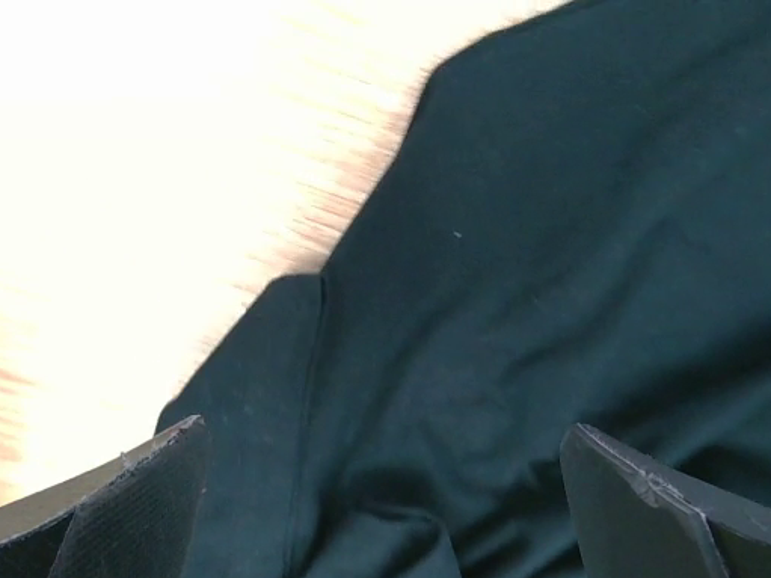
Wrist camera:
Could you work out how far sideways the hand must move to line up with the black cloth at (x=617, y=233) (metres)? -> right by 0.084 metres
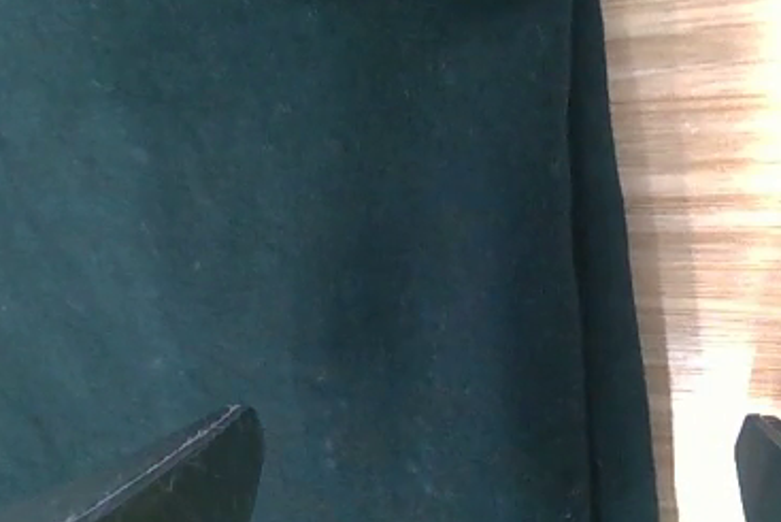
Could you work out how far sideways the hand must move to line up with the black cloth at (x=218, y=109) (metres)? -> left by 0.051 metres
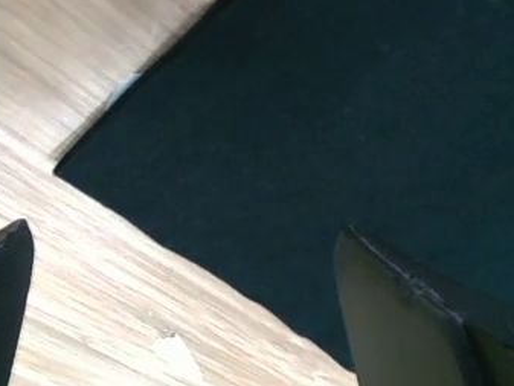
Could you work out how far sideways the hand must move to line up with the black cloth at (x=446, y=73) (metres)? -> right by 0.089 metres
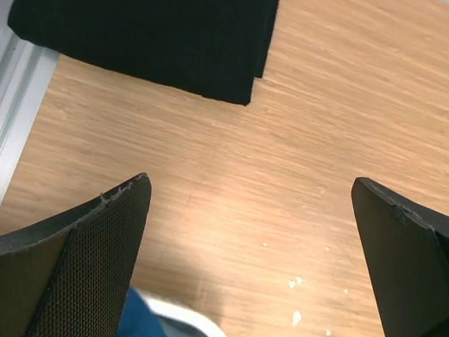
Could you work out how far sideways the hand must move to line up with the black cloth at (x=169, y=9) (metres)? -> left by 0.098 metres
